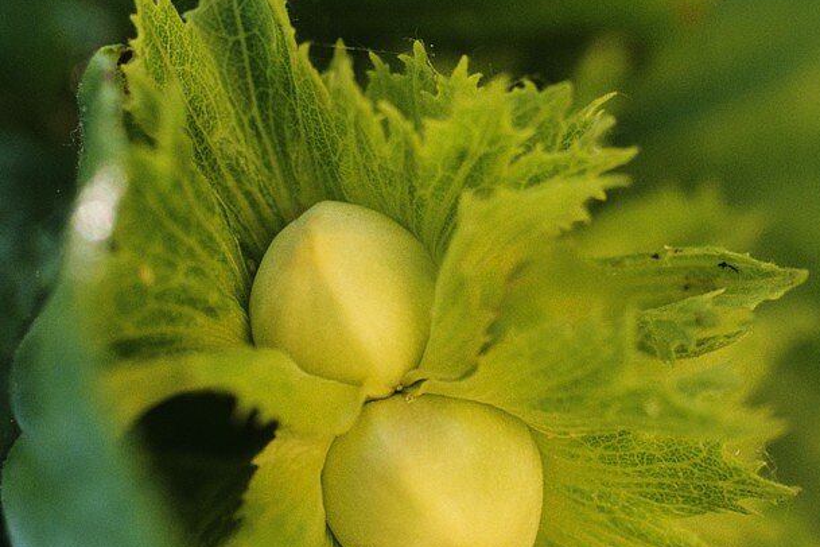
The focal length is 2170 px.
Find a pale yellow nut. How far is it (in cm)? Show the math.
Pixel: (436, 493)
Edges: (327, 464), (537, 520)
Apparent size = √((537 - 327)² + (520 - 464)²) = 217 px
Real size ≈ 1.6 cm
Depth = focal length × real size / apparent size = 2170 × 1.6 / 217 = 16.0 cm
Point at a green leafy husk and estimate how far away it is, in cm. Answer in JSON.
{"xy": [493, 338], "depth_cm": 15.9}
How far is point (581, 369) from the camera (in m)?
0.154
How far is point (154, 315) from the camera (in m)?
0.149
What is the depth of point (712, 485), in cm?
16.4
